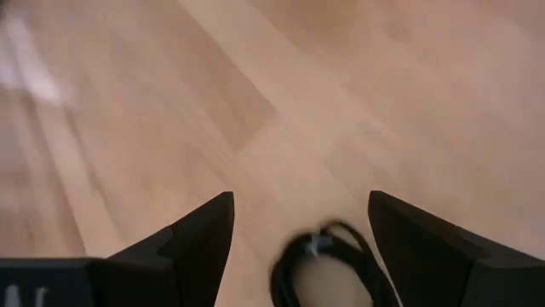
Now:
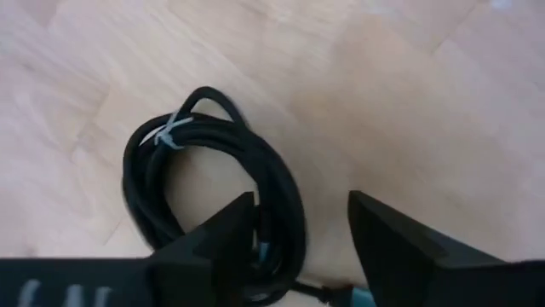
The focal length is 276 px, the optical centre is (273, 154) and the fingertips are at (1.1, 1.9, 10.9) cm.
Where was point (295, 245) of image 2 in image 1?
out of view
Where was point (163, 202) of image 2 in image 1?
[294, 290]
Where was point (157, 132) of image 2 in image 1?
[309, 247]
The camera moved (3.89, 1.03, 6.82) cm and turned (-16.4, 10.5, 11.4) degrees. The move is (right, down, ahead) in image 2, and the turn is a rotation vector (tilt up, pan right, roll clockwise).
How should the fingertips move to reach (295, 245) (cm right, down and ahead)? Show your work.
Match in image 1: out of view, so can't triangulate
Depth ≈ 10.1 cm
Right of the camera = (x - centre x) · depth / focal length = (295 - 273) · 10.1 / 276 = 0.8 cm
Down from the camera = (y - centre y) · depth / focal length = (245 - 154) · 10.1 / 276 = 3.3 cm
Offset = (right, down, depth) - fingertips = (0.8, 3.3, 10.1) - (1.1, 1.9, 10.9) = (-0.3, 1.4, -0.8) cm
Would closing now pinch that exact spot? maybe
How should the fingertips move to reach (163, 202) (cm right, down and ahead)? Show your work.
Match in image 1: (294, 290)
Lens distortion: small
Without the rotation = (294, 290) rotated by (16.4, -10.5, -11.4) degrees = (260, 201)
Disparity in x = 260 - 163 = 97 px
Pixels from centre = 260 - 273 = -13 px
Depth = (focal length · move right - pixels from centre · move ahead) / disparity = (276 · 3.89 - (-13) · 6.82) / 97 = (1073.64 - (-88.66)) / 97 = 1162.3 / 97 = 12.0 cm
Right of the camera = (x - centre x) · depth / focal length = (163 - 273) · 12.0 / 276 = -4.8 cm
Down from the camera = (y - centre y) · depth / focal length = (202 - 154) · 12.0 / 276 = 2.1 cm
Offset = (right, down, depth) - fingertips = (-4.8, 2.1, 12.0) - (1.1, 1.9, 10.9) = (-5.9, 0.2, 1.1) cm
Would closing now pinch that exact spot? no
